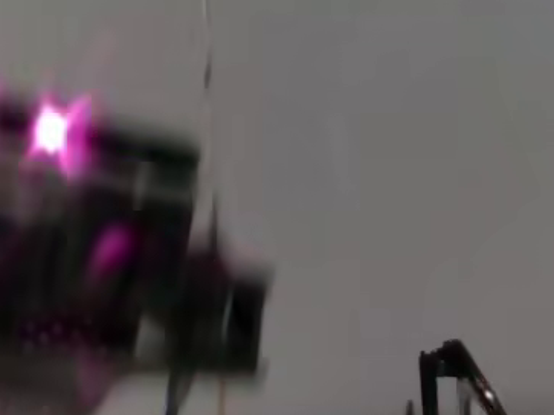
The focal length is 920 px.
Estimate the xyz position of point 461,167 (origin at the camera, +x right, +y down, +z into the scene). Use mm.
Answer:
(154, -34, 759)

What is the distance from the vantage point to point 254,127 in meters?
0.74

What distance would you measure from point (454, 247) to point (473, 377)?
0.11 m

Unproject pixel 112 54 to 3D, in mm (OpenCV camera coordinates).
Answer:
(-125, -117, 723)

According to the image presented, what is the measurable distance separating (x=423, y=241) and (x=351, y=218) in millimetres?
65

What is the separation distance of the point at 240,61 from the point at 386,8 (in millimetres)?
125

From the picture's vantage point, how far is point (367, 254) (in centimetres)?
76.3

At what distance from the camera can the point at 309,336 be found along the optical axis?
2.518ft

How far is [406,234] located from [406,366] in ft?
0.38

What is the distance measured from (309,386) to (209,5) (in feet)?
1.05

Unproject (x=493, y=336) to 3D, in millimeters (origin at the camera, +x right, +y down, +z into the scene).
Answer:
(186, 111, 785)

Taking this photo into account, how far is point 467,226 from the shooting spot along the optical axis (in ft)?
2.52

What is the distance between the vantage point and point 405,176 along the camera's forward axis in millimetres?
756

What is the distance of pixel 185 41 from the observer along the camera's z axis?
0.72 metres

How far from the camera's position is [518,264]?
777 millimetres

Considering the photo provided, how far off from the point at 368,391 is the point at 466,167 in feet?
0.68

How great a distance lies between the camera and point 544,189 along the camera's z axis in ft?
2.52

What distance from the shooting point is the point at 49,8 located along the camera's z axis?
71.4 centimetres
